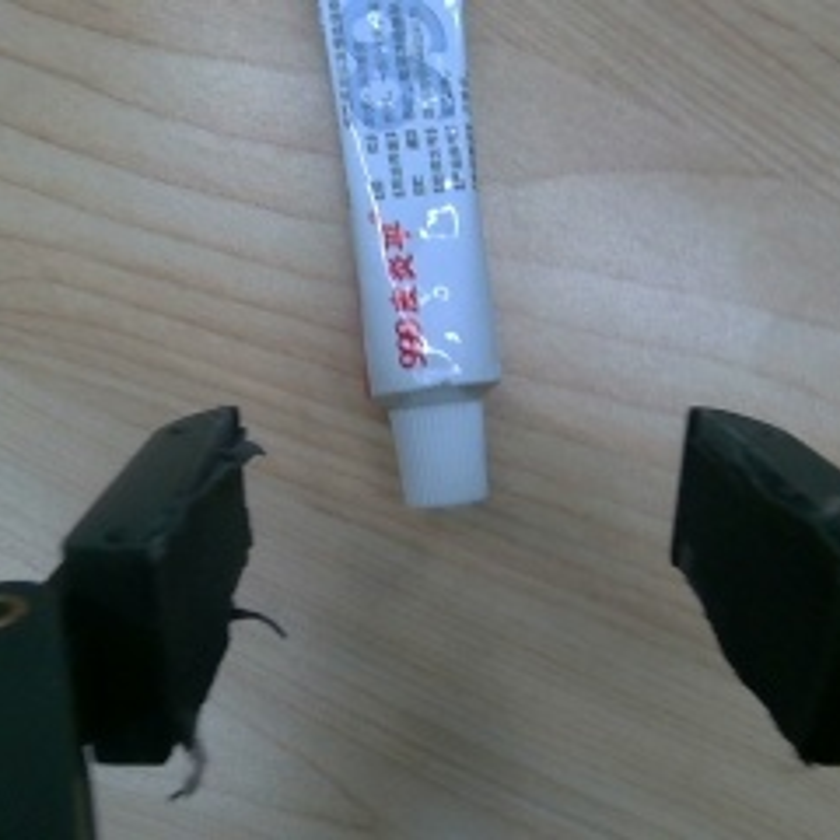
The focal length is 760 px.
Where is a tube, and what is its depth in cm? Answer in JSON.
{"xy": [414, 229], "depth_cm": 11.2}
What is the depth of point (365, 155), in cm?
11.2
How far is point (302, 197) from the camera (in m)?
0.128
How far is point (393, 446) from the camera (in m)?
0.132
